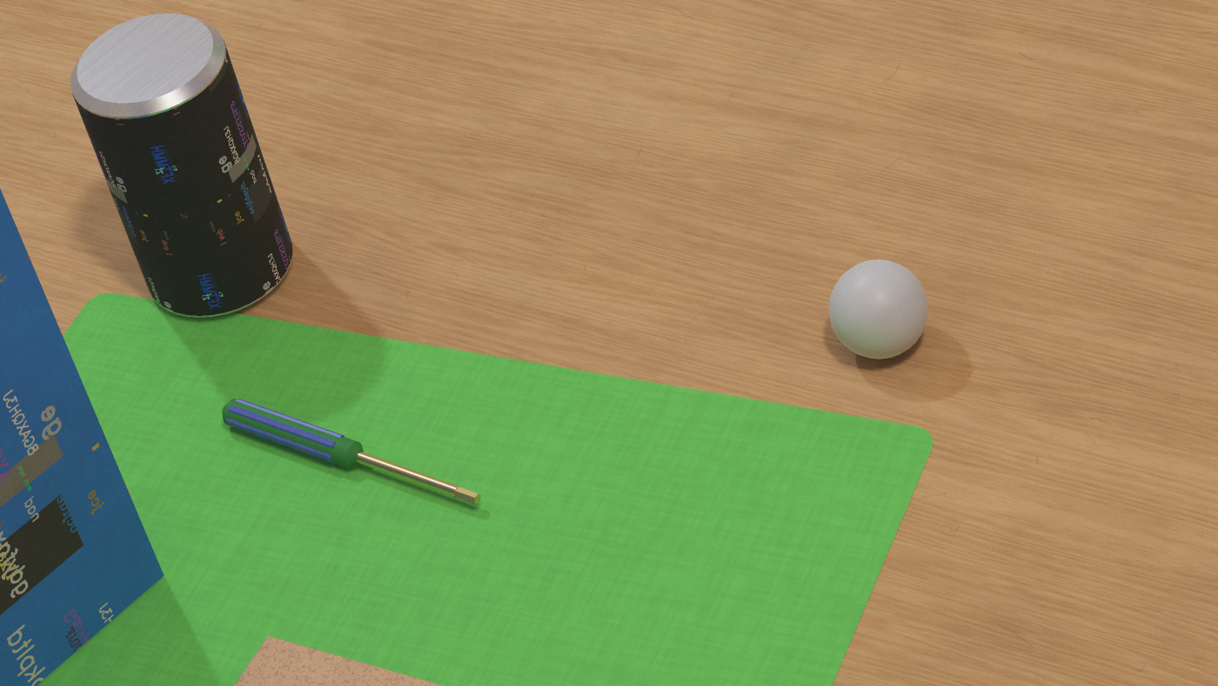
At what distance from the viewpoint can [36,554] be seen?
3.609 feet

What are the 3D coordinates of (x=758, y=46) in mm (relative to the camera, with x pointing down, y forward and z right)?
(-136, 1334, 68)

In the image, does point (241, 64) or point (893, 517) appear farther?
point (241, 64)

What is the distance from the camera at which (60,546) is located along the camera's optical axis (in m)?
1.108

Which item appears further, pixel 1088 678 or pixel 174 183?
pixel 174 183

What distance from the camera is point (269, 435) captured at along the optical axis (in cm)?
119.5

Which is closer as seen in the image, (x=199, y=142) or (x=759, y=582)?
(x=759, y=582)

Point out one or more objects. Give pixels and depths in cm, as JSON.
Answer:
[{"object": "can", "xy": [183, 164], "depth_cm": 120.1}, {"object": "ball", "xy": [878, 309], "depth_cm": 114.9}]

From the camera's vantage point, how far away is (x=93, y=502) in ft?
3.649

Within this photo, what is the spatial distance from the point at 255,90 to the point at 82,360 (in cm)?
18.3

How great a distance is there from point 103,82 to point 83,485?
18.5 cm

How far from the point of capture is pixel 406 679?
0.999 m

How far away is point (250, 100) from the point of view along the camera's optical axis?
137.1cm

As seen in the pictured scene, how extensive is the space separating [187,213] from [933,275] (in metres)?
0.312

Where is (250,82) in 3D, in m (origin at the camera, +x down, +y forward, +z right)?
(-0.124, 1.381, -0.170)

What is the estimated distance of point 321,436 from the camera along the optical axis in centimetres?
118.3

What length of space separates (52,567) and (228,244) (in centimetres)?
18.6

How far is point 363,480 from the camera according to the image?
1.178 metres
